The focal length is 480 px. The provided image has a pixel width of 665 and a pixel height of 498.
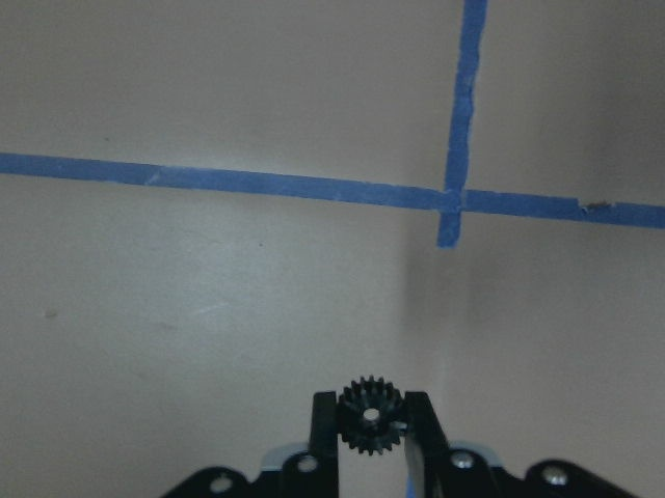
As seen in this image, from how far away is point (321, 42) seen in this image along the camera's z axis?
21.6 cm

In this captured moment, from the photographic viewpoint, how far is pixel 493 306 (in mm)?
223

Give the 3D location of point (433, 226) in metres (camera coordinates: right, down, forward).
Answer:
(0.045, -0.010, 0.221)

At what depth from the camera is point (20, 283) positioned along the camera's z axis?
0.24 metres

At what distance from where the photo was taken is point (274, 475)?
115 millimetres

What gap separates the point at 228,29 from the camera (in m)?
0.22

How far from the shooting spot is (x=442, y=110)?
0.21 metres

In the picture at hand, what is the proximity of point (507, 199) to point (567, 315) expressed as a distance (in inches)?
2.38

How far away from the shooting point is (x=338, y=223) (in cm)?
22.5

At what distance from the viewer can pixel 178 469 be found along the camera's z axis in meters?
0.25

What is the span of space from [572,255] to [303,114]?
0.14 m

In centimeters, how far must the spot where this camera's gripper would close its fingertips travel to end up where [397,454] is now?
8.9

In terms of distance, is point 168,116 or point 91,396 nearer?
point 168,116

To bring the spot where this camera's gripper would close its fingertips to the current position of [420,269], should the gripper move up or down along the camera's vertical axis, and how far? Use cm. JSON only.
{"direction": "up", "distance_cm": 4.8}

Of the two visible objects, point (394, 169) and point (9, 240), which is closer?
point (394, 169)

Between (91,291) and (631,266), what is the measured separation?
254 mm

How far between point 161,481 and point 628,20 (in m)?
0.31

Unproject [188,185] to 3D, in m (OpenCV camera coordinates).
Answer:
(-0.069, -0.030, 0.229)

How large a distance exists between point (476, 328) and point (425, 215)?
0.06 metres

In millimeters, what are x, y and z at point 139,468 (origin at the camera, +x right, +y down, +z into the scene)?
(-100, 113, 248)

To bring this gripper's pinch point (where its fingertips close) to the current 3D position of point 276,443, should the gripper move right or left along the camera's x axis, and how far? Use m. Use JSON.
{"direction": "left", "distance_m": 0.040}

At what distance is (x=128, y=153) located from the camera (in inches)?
9.03

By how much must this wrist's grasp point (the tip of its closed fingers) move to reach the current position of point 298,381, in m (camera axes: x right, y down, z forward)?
(-0.029, 0.007, 0.075)

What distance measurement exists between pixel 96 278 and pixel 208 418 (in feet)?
0.29
